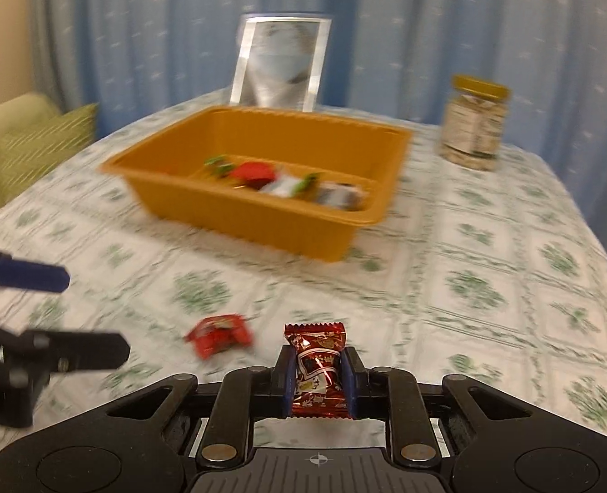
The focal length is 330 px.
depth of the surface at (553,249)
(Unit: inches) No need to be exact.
It's 12in away.
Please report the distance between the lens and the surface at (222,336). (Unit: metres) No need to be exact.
Approximately 0.19m.
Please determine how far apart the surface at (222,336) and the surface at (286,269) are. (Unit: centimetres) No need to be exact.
Estimated: 9cm.
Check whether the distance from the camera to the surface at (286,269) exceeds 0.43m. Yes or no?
no
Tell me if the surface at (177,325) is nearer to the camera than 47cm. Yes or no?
yes
